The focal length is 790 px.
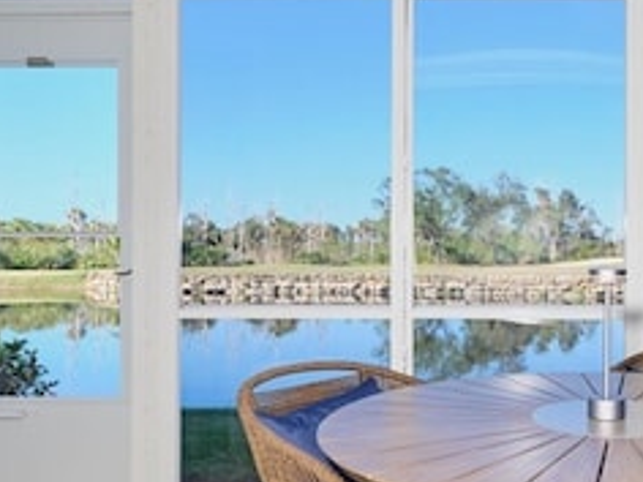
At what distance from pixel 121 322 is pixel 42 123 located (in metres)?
0.92

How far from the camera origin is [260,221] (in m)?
3.43

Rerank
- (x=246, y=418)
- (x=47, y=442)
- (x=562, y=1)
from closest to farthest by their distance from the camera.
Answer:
(x=246, y=418) < (x=562, y=1) < (x=47, y=442)

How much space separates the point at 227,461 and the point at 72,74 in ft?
5.84

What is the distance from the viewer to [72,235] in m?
3.82

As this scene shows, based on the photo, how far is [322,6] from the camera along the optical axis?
3331mm

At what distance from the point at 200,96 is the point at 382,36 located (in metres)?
0.79

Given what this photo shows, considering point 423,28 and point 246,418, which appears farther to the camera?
point 423,28

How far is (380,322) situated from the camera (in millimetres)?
3273

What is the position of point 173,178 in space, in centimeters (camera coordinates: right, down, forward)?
(-54, -25, 343)

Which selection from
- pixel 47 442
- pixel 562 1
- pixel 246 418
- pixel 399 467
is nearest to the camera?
pixel 399 467

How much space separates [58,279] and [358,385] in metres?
1.79

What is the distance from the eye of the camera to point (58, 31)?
3.80 meters

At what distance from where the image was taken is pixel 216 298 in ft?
11.3

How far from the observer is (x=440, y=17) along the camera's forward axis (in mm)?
3183

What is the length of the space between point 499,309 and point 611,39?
1.17m

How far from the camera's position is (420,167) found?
3210 millimetres

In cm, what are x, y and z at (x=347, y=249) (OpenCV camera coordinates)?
(13, 3, 332)

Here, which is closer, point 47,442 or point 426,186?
point 426,186

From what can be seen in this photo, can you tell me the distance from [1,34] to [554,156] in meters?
2.41

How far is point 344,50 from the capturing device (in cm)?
331

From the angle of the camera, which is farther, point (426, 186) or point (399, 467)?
point (426, 186)

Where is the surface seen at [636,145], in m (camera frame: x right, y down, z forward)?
(1.22, -0.38, 2.89)
